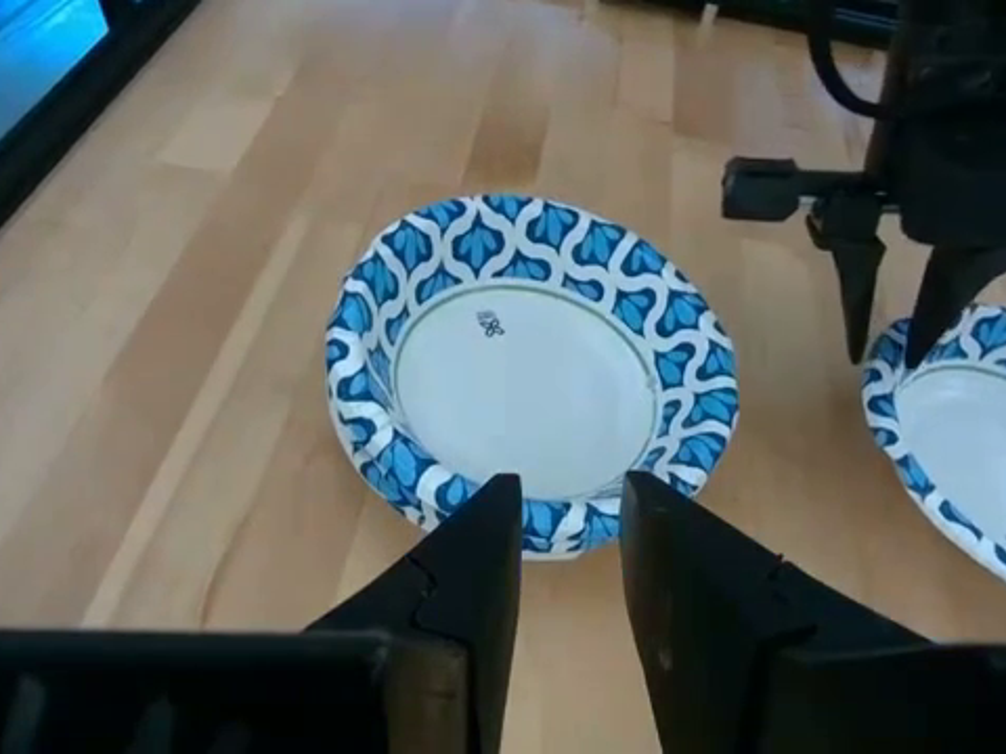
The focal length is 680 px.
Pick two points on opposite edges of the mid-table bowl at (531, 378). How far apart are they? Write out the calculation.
True span ≈ 18.2 cm
Edges: (331, 320), (733, 431)
Span in pixels = √((733 - 331)² + (431 - 320)²) = 417 px
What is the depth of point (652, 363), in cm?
35.0
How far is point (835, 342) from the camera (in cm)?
41.3
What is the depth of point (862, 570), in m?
0.328
